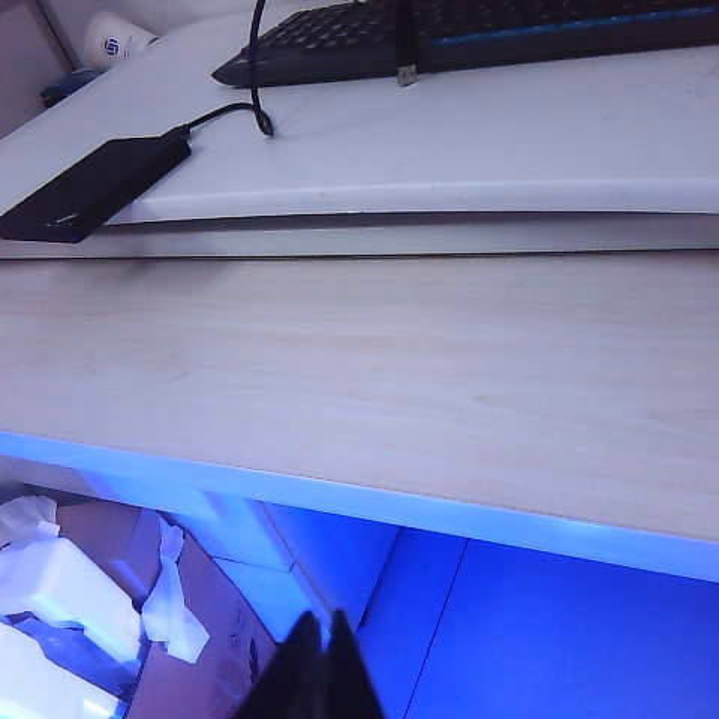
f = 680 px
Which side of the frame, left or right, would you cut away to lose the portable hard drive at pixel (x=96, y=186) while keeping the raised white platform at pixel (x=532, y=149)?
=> Left
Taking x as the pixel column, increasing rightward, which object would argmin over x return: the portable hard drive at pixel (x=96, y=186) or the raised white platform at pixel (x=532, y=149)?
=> The portable hard drive
